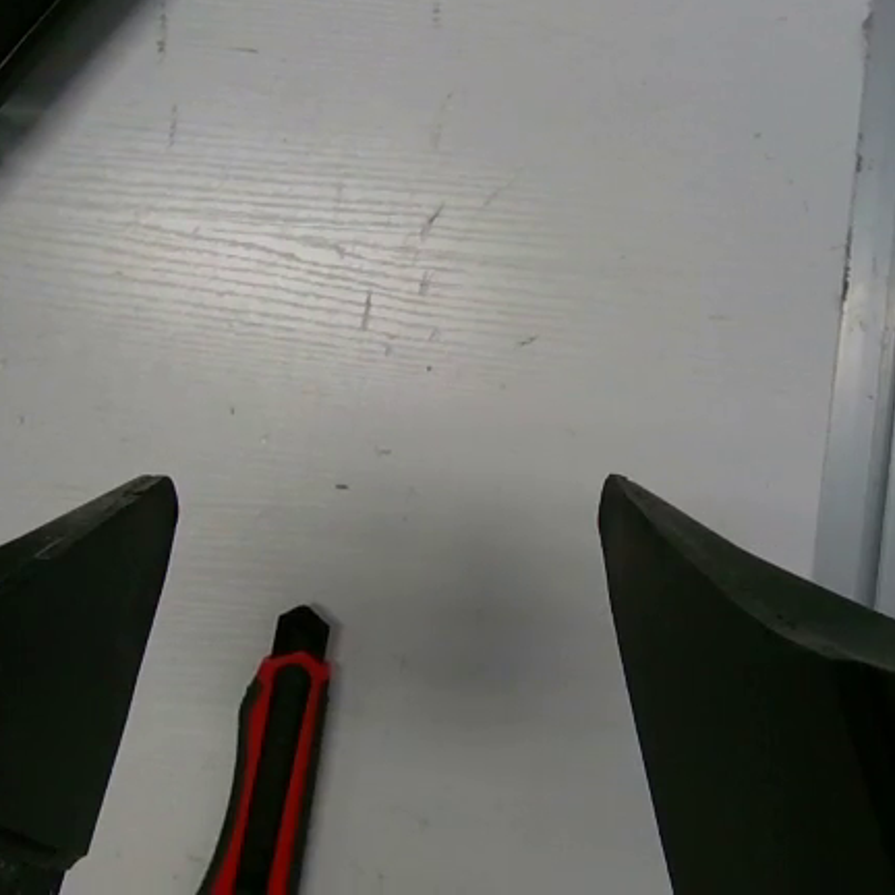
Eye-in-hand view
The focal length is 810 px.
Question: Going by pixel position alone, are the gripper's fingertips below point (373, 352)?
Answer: Yes.

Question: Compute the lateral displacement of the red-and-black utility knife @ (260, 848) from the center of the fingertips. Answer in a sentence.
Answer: The side-to-side move that centers the gripper on the red-and-black utility knife is 2.1 inches left.

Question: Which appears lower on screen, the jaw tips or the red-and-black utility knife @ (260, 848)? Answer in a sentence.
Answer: The red-and-black utility knife @ (260, 848) is lower in the photo.

